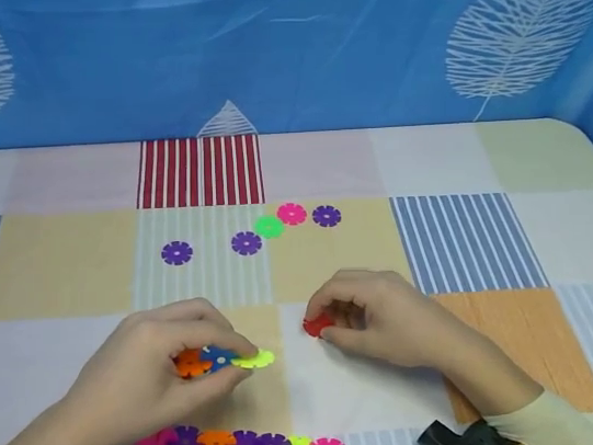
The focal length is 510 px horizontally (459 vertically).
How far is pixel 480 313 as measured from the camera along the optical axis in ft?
1.738

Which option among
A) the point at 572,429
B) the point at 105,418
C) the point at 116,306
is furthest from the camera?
the point at 116,306

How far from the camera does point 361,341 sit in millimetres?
442

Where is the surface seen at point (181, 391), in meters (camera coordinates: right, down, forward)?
(-0.075, 0.123, 0.327)

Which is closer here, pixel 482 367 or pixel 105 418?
pixel 105 418

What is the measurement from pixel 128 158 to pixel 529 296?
1.583 feet

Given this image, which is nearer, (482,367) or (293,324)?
(482,367)

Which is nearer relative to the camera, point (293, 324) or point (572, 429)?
point (572, 429)

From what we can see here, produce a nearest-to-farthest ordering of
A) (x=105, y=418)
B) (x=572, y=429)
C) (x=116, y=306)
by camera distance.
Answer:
(x=105, y=418) → (x=572, y=429) → (x=116, y=306)

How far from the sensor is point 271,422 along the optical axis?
433 millimetres

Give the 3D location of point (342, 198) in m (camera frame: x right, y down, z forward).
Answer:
(0.053, -0.030, 0.603)

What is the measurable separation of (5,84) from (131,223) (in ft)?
0.671

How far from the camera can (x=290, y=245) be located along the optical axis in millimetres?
560

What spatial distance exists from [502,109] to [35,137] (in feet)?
1.932

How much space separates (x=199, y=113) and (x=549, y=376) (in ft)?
1.580

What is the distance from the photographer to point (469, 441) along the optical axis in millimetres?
413

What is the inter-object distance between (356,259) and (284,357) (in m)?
0.149

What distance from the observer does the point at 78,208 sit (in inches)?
22.12

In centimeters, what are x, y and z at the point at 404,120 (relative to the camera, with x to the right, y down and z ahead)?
(13.9, -14.7, 68.6)

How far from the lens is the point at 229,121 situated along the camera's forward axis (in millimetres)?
633

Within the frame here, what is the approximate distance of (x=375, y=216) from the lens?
0.595 meters

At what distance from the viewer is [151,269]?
52.3 centimetres

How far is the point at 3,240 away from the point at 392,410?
438 mm
